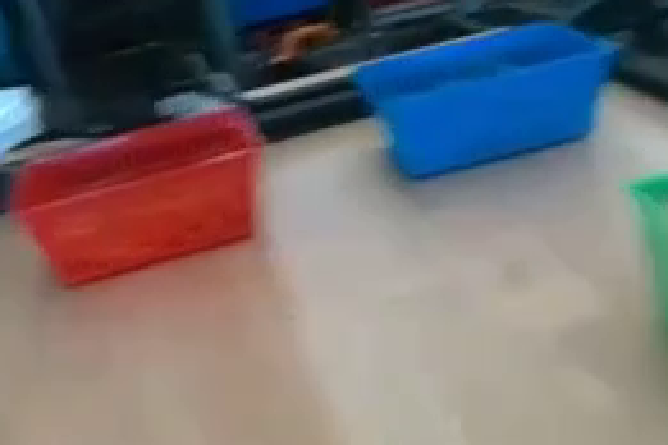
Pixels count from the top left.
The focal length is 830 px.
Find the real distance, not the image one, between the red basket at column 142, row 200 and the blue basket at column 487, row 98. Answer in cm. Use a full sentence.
As the crow flies, the red basket at column 142, row 200 to the blue basket at column 487, row 98 is 22 cm.

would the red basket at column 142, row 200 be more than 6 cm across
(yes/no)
Yes.

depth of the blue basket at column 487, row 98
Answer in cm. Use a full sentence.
Seen from the camera, the blue basket at column 487, row 98 lies at a depth of 52 cm.

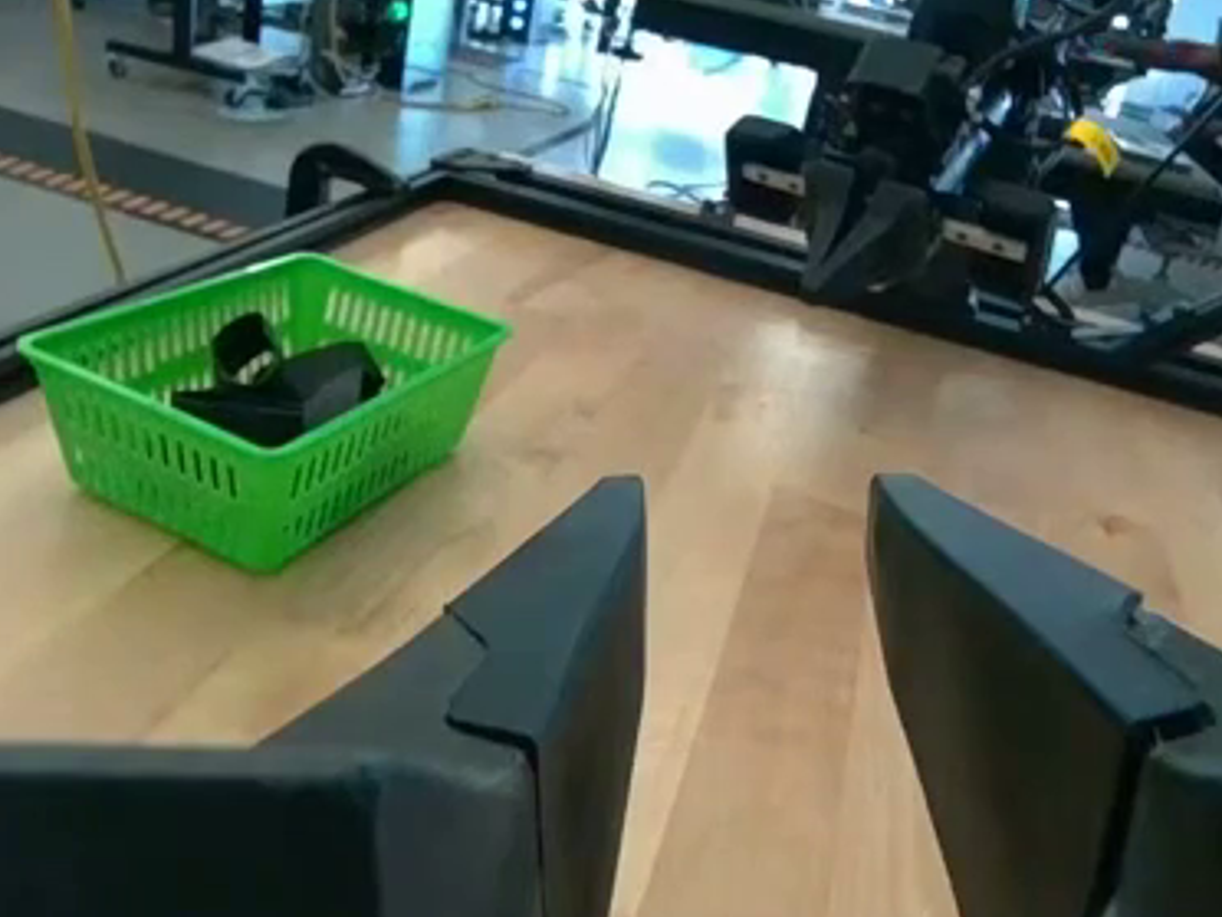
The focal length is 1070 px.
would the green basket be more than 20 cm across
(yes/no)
No.

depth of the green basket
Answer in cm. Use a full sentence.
Seen from the camera, the green basket lies at a depth of 36 cm.

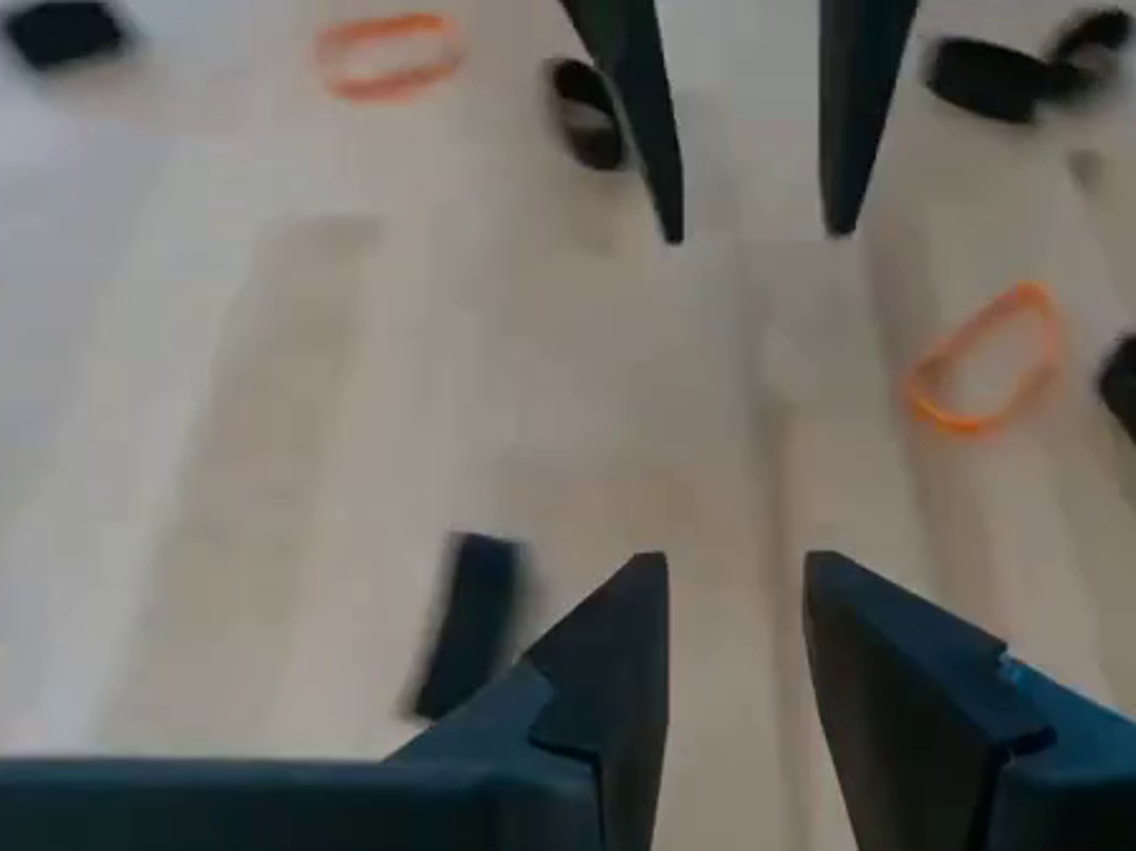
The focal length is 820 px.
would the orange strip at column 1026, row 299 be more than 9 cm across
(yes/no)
No.

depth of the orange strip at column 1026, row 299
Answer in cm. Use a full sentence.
Seen from the camera, the orange strip at column 1026, row 299 lies at a depth of 30 cm.

